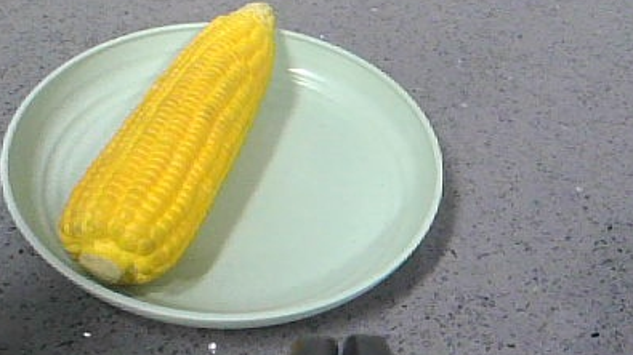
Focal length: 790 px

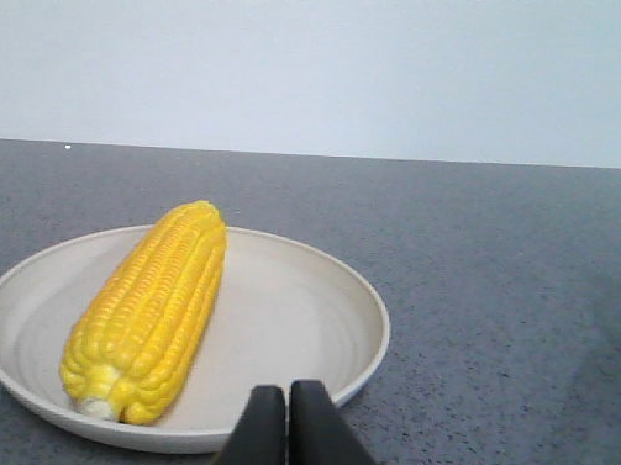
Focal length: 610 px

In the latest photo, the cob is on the left.
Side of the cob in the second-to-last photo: left.
